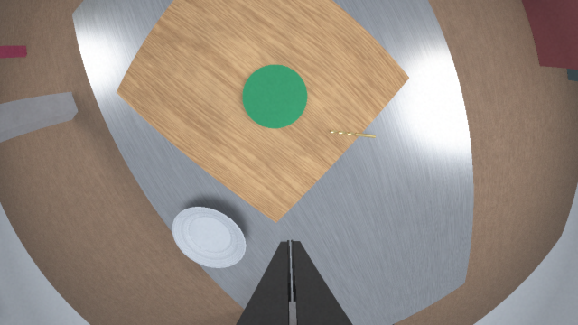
The distance from the camera to the plate @ (209, 237) is thirty-nine centimetres.
The distance from the camera to pixel (277, 213) is thirty-seven centimetres.
The distance from the camera to pixel (135, 307) is one hundred forty-three centimetres.
The distance from the camera to the coaster @ (275, 96) is thirty-one centimetres.
The distance from the camera to pixel (165, 231) is one hundred eleven centimetres.
The distance from the camera to pixel (148, 285) is one hundred twenty-nine centimetres.
